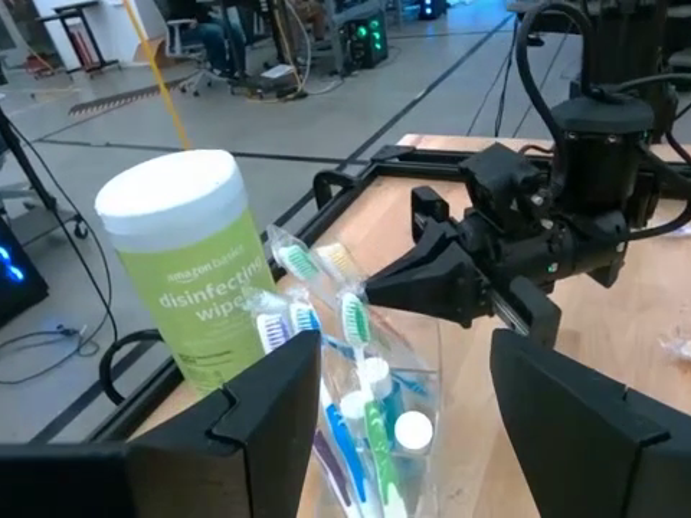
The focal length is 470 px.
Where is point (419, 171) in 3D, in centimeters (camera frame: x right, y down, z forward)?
(12.0, -14.0, 75.0)

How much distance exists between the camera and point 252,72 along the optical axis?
5.008 m

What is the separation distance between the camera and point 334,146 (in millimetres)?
3337

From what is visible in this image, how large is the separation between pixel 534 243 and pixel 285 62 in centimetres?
519.1

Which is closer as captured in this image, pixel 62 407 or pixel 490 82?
pixel 62 407

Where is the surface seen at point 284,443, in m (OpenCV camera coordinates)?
(-0.010, 0.030, 0.076)

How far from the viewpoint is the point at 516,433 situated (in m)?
0.091

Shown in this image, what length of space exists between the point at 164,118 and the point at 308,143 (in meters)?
1.799

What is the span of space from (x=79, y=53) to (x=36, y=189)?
4.314 meters

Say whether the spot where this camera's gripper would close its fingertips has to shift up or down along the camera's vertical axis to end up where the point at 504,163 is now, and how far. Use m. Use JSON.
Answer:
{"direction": "up", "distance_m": 0.082}

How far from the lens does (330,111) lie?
4.023m

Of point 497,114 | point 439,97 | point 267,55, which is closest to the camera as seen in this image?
point 497,114

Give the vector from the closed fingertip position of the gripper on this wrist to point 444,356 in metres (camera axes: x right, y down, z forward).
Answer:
(0.080, 0.072, 0.331)

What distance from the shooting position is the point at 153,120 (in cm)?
447.4

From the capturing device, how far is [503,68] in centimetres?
420.1

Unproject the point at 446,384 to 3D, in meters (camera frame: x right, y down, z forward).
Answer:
(0.091, 0.113, 0.412)

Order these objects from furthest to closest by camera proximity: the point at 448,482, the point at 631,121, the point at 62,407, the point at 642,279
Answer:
the point at 62,407 → the point at 642,279 → the point at 448,482 → the point at 631,121

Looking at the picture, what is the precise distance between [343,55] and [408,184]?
4.567 metres

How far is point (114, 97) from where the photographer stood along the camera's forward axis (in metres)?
5.312

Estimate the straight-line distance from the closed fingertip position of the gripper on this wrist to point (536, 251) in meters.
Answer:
0.234

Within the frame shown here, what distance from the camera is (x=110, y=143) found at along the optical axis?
4.084 metres

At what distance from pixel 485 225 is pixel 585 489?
10.60 inches

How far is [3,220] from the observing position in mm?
2180

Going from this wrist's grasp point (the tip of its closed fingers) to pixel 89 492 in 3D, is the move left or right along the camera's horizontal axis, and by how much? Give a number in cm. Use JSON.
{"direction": "left", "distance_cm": 3.4}

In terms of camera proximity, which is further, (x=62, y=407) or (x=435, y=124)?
(x=435, y=124)

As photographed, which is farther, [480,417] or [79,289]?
[79,289]

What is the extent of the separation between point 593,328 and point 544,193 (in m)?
0.208
